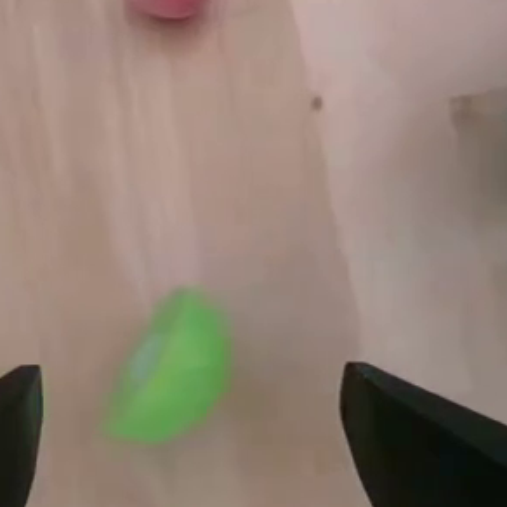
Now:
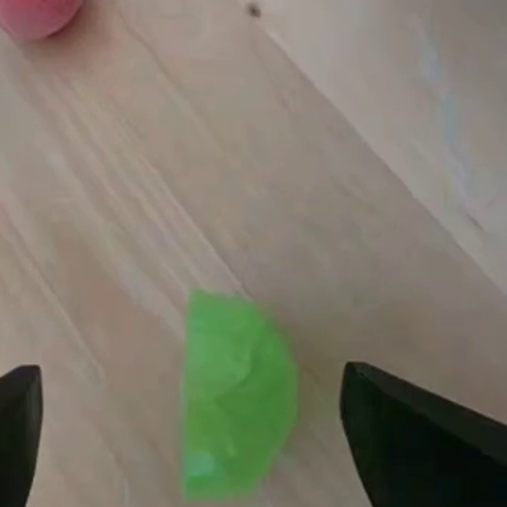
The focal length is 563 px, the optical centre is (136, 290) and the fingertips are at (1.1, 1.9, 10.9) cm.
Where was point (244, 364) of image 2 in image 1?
[206, 357]
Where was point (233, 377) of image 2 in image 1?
[195, 363]
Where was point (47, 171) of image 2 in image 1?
[99, 123]
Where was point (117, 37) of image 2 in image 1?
[209, 50]
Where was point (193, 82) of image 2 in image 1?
[248, 123]
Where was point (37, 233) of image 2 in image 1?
[65, 169]
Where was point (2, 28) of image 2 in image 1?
out of view
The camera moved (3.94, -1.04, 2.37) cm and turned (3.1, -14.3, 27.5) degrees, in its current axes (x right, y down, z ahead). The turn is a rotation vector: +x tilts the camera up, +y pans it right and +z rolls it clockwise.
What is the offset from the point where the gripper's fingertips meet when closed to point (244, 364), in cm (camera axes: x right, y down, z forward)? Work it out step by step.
Match in image 1: (206, 357)
Lens distortion: small
Corrected for the turn = (206, 357) rotated by (-3.1, 14.3, -27.5) degrees = (385, 315)
Shift in x = 385 - 244 = 141 px
Pixels from centre = 385 - 136 = 249 px
Depth = (focal length × move right - pixels from centre × move ahead) / shift = (563 × 3.94 - 249 × 2.37) / 141 = (2218.22 - 590.13) / 141 = 1628.09 / 141 = 11.5 cm
Right of the camera = (x - centre x) × depth / focal length = (244 - 136) × 11.5 / 563 = 2.2 cm
Down from the camera = (y - centre y) × depth / focal length = (364 - 290) × 11.5 / 563 = 1.5 cm
From the fingertips = (right, down, depth) - fingertips = (2.2, 1.5, 11.5) - (1.1, 1.9, 10.9) = (1.1, -0.4, 0.6) cm
Would the fingertips close on that exact spot? maybe
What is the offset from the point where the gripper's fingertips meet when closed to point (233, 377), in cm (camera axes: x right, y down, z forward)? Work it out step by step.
Match in image 1: (195, 363)
Lens distortion: small
Corrected for the turn = (195, 363) rotated by (-3.1, 14.3, -27.5) degrees = (377, 326)
Shift in x = 377 - 233 = 144 px
Pixels from centre = 377 - 136 = 241 px
Depth = (focal length × move right - pixels from centre × move ahead) / shift = (563 × 3.94 - 241 × 2.37) / 144 = (2218.22 - 571.17) / 144 = 1647.05 / 144 = 11.4 cm
Right of the camera = (x - centre x) × depth / focal length = (233 - 136) × 11.4 / 563 = 2.0 cm
Down from the camera = (y - centre y) × depth / focal length = (377 - 290) × 11.4 / 563 = 1.8 cm
From the fingertips = (right, down, depth) - fingertips = (2.0, 1.8, 11.4) - (1.1, 1.9, 10.9) = (0.9, -0.1, 0.5) cm
Would the fingertips close on that exact spot? maybe
